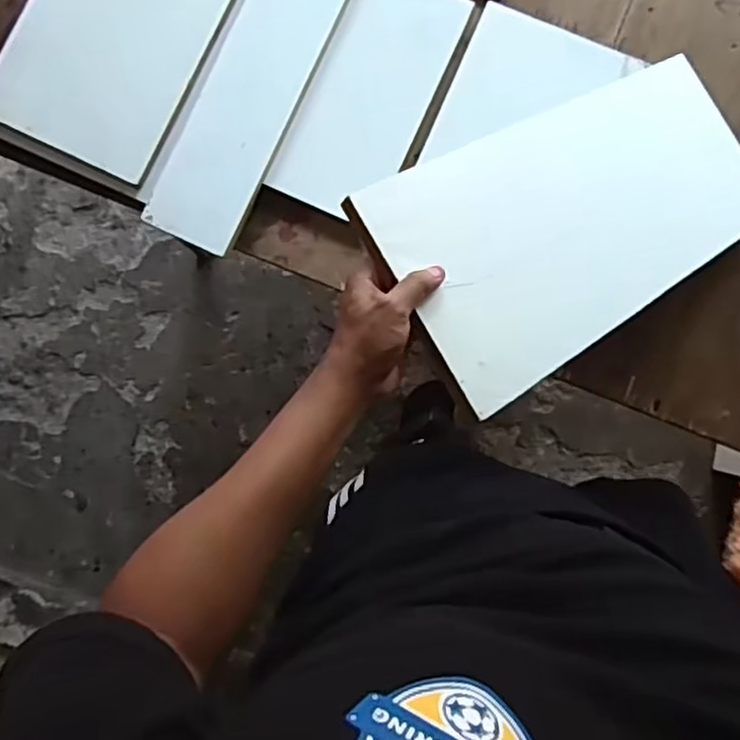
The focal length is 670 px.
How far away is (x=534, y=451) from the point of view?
1.57 m

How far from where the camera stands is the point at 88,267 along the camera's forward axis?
5.141 feet

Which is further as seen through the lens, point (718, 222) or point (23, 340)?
point (23, 340)

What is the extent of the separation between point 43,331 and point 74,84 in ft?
3.19

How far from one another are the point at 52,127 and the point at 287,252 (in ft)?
1.00

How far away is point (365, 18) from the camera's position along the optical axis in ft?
2.53

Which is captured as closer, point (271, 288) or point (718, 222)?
point (718, 222)

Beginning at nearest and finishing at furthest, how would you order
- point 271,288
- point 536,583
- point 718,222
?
point 536,583
point 718,222
point 271,288

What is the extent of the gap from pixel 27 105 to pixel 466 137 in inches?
20.10

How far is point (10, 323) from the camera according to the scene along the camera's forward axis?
61.70 inches

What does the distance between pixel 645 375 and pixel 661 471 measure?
2.883ft

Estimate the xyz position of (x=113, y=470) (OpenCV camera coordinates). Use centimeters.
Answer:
(-60.8, 23.2, 158.4)

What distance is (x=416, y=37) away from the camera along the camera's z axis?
774 millimetres

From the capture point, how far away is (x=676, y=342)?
2.583ft

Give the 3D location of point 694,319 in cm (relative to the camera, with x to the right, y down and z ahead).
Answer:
(38.0, -6.2, 78.7)

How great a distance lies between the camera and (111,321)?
157.9 cm

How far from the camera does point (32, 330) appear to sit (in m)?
1.57

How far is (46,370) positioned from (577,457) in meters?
1.27

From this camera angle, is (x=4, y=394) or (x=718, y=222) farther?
(x=4, y=394)

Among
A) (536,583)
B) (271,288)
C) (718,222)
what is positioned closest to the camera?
(536,583)

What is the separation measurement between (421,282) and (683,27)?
0.55 meters

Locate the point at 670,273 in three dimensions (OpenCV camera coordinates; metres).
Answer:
(0.298, -0.098, 0.663)

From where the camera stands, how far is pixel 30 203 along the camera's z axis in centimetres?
156.7
